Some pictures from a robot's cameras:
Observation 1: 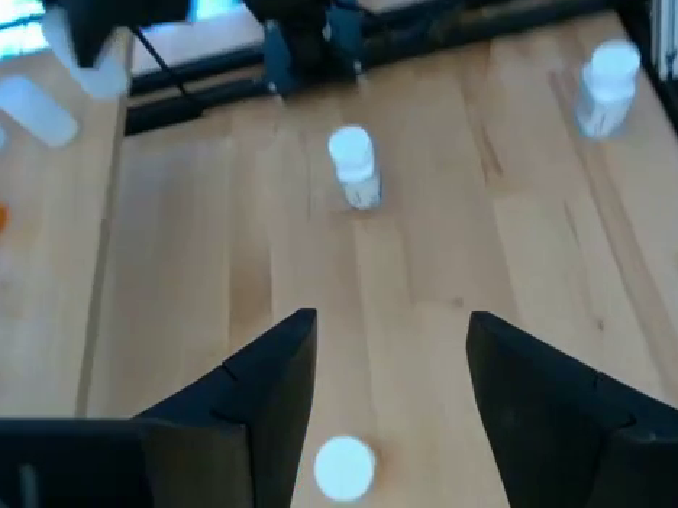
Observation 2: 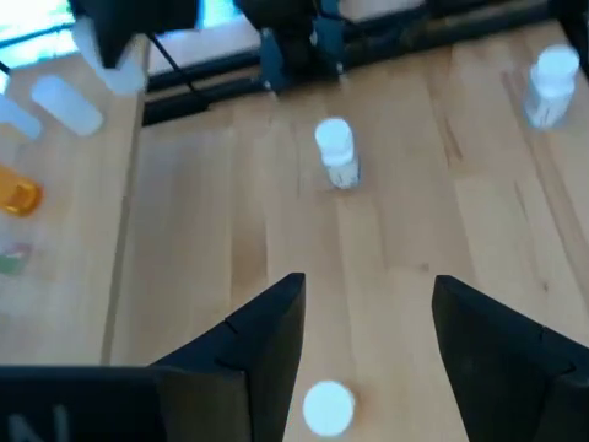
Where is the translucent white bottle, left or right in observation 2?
Left.
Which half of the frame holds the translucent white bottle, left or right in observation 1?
Left.
